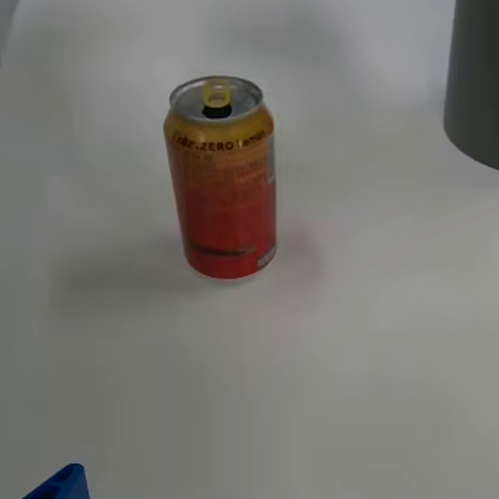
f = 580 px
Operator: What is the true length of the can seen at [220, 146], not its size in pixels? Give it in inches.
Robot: It's about 5.0 inches long.
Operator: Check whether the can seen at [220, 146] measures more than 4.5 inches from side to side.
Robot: no
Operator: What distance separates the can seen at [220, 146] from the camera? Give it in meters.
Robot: It's roughly 0.326 meters from the lens.
